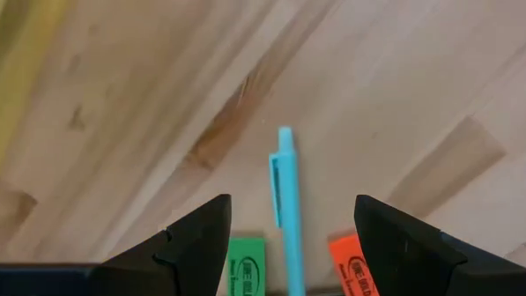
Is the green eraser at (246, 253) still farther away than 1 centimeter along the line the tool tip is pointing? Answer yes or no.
Yes
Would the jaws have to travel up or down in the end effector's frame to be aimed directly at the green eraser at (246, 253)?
down
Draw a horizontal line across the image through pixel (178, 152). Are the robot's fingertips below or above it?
Below
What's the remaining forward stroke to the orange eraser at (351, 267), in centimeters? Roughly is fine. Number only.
3
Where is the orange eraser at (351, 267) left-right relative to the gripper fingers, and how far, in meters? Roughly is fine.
right: 0.03
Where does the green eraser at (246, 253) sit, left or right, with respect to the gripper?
left
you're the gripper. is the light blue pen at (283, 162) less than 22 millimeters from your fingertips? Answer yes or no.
No
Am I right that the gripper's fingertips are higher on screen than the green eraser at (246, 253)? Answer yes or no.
Yes
